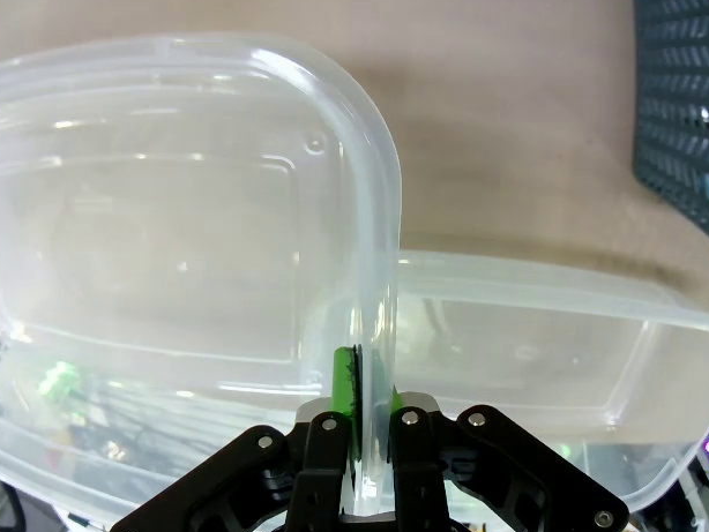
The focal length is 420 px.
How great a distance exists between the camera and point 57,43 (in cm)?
26.2

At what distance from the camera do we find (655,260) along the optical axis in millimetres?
286

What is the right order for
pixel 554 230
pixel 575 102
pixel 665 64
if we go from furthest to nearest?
pixel 554 230 → pixel 575 102 → pixel 665 64

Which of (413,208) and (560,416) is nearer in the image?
(413,208)

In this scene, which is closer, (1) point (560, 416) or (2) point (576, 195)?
(2) point (576, 195)

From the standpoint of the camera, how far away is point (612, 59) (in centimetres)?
23.1

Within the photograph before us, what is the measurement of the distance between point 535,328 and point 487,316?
0.044 m

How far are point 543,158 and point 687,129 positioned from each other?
108mm

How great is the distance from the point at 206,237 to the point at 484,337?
0.232 meters

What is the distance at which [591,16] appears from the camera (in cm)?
22.1

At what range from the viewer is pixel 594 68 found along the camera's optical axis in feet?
0.775

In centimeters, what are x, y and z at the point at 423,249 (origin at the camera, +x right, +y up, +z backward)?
(5.1, 1.2, -30.9)

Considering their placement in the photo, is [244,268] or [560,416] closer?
[244,268]

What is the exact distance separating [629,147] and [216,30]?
30.8cm

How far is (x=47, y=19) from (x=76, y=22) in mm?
42

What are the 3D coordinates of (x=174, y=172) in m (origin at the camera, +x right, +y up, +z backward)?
(-0.123, 0.065, -0.267)

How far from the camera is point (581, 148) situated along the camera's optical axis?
0.858 ft

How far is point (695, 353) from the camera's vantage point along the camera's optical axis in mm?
315

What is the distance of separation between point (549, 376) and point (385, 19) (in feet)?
1.051

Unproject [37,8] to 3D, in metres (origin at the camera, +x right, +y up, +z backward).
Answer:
(-0.290, 0.241, -0.250)

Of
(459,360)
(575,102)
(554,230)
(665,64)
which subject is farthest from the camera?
(459,360)

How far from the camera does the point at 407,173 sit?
28.7 cm

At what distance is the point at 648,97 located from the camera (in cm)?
22.2
